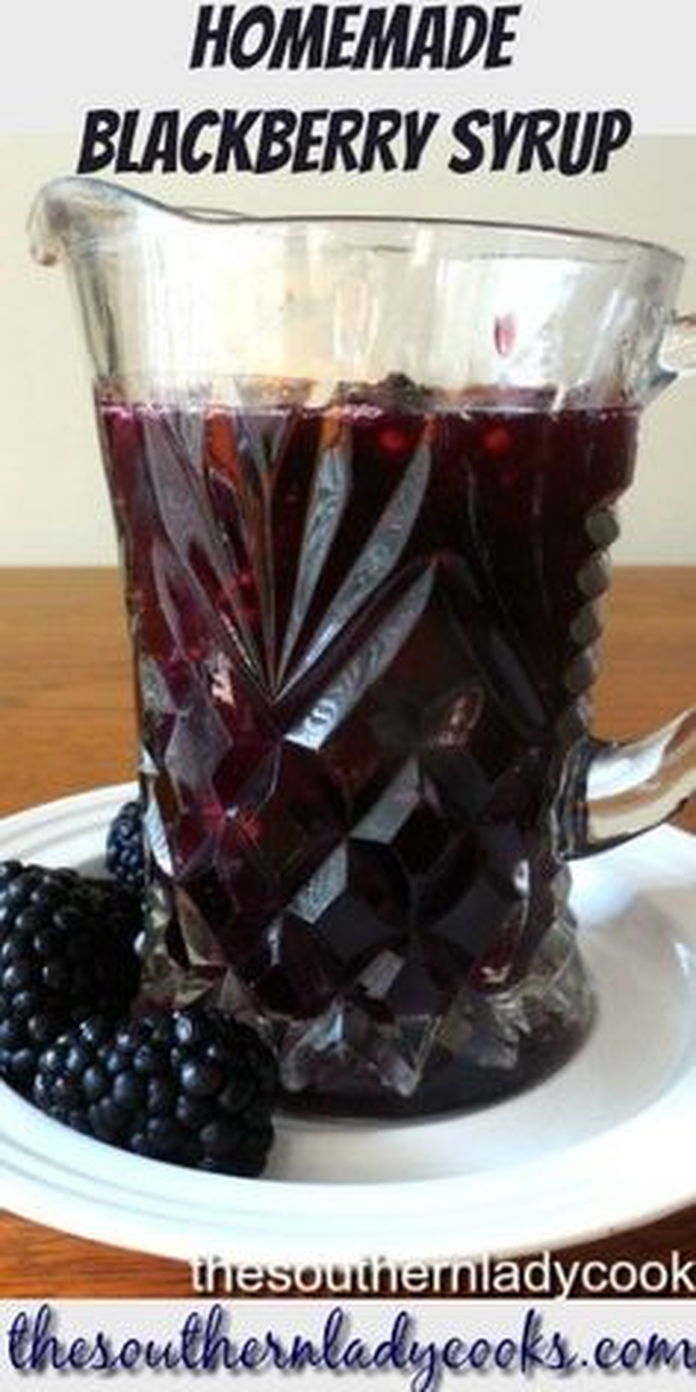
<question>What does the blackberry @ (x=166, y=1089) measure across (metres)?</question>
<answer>0.018 metres wide.</answer>
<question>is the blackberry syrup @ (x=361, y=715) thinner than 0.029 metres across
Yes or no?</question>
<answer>no</answer>
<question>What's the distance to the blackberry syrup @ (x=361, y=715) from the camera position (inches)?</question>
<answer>11.3 inches or so.</answer>
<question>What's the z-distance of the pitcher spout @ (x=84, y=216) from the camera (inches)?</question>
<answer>Around 11.2 inches.</answer>
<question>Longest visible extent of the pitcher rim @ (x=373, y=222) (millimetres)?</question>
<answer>Roughly 82 millimetres.</answer>
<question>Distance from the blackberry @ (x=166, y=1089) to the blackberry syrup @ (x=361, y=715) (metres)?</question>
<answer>0.055 metres or so.</answer>
